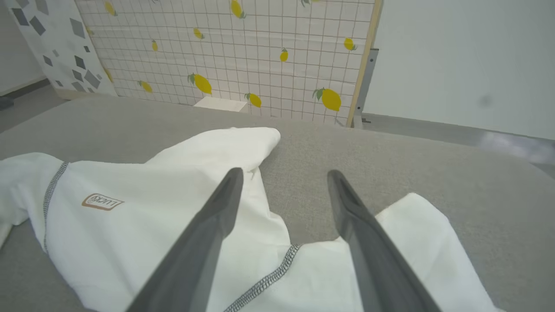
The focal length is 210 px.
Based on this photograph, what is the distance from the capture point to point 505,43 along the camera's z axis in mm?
734

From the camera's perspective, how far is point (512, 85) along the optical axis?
808 millimetres

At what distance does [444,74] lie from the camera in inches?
33.57

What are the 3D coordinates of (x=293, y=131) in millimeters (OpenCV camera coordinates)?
(28, -43, 390)

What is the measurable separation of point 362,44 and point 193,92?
29.47 inches

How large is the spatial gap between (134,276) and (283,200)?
0.526 ft

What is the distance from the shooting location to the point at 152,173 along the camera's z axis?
0.23 m

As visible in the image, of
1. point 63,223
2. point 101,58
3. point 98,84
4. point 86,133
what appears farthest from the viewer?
point 98,84

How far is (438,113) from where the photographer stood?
0.95 meters

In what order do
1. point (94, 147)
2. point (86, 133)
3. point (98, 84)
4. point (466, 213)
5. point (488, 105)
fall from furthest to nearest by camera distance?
point (98, 84) > point (488, 105) > point (86, 133) > point (94, 147) > point (466, 213)

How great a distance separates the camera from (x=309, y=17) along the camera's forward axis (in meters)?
0.71

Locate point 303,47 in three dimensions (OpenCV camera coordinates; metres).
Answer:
(0.093, -0.392, 0.774)

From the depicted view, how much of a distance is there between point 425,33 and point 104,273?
108.5 cm

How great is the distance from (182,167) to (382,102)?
0.99 meters

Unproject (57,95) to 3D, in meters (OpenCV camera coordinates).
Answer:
(-1.471, -0.406, 1.357)

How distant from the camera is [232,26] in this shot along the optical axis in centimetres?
78.9

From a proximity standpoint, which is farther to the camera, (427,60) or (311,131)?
(427,60)

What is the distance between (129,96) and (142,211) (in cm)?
118.2

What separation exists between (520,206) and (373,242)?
0.35 meters

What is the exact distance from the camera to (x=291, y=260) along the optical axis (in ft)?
0.59

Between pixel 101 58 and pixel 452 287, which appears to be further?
pixel 101 58

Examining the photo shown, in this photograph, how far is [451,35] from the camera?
76.6cm

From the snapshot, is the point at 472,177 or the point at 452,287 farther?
the point at 472,177
